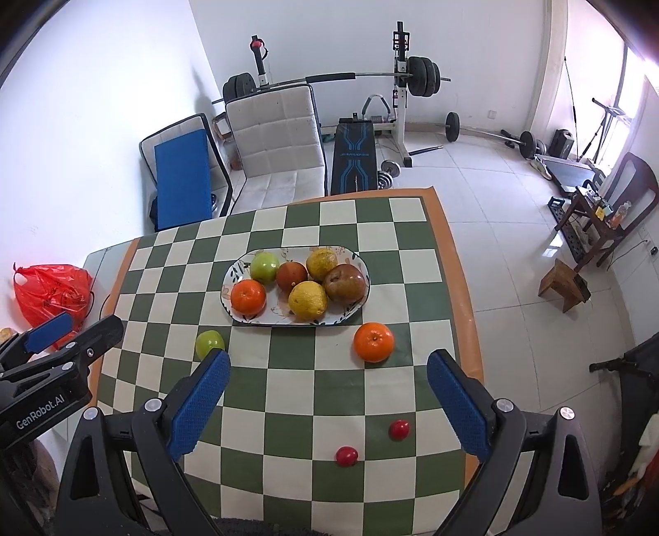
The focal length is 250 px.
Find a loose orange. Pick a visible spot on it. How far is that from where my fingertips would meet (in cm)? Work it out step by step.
Where the fingertips would meet: at (329, 350), depth: about 12.9 cm
Loose orange: at (374, 342), depth: about 35.5 cm
Ahead = object depth - fingertip depth = 35.5 - 12.9 = 22.6 cm
Right of the fingertips: about 6.6 cm
Down from the fingertips: about 5.4 cm
Straight-line distance = sqrt(ahead^2 + right^2 + down^2) = sqrt(22.6^2 + 6.6^2 + 5.4^2) = 24.2 cm
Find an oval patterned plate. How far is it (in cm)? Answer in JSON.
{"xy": [357, 303], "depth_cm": 41.5}
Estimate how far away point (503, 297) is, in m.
1.120
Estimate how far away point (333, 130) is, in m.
1.917
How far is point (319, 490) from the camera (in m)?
0.288
